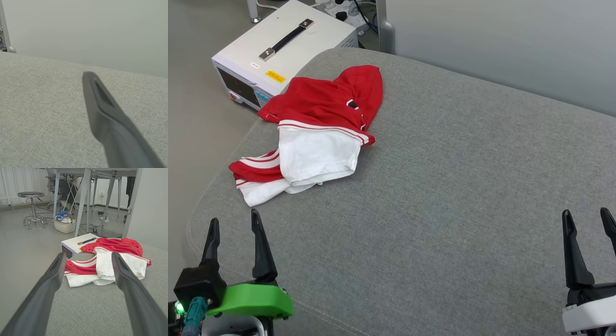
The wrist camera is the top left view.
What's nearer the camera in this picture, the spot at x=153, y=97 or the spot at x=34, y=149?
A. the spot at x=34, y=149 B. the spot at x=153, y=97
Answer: A.
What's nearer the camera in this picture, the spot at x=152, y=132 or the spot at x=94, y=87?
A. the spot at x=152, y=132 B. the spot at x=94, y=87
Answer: B.
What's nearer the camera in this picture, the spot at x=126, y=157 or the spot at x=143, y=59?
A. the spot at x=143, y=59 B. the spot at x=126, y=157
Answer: B.
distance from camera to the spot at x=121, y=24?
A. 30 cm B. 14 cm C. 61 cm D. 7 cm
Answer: C.
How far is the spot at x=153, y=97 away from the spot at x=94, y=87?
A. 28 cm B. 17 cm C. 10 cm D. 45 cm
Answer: A.
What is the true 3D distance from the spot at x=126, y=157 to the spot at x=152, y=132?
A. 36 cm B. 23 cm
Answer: B.
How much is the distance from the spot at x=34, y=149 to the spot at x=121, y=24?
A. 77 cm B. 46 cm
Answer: B.
